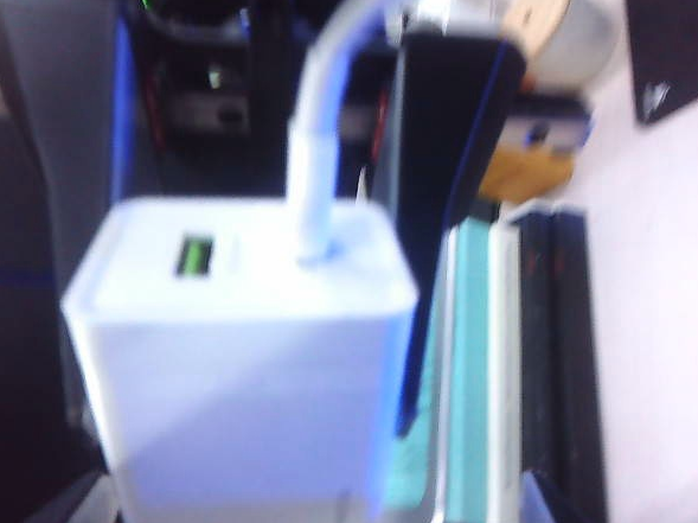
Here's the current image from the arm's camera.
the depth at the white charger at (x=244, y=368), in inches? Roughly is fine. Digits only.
3
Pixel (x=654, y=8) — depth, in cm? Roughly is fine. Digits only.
48
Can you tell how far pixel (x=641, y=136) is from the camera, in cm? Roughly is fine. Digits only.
45
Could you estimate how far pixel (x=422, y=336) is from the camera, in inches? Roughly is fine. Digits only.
4
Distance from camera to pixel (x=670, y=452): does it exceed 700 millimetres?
no
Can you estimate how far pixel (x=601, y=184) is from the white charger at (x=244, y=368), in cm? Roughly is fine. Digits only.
48
